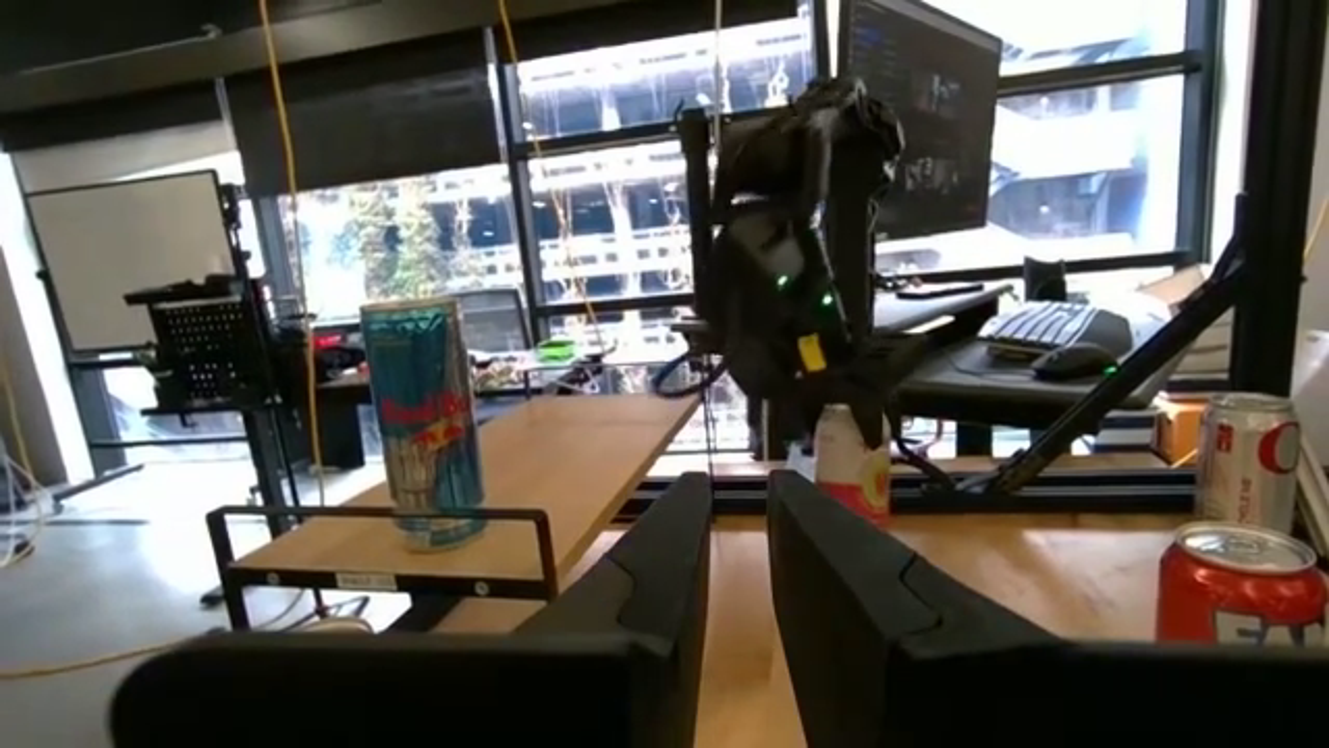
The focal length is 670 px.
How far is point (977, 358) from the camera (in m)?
1.06
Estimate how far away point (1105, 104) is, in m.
2.98
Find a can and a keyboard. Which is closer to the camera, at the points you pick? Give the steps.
Can: pixel (1238, 574), depth ≈ 32.0 cm
Keyboard: pixel (1082, 329), depth ≈ 107.7 cm
Depths: 32.0 < 107.7
Answer: can
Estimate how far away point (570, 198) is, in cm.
332.9
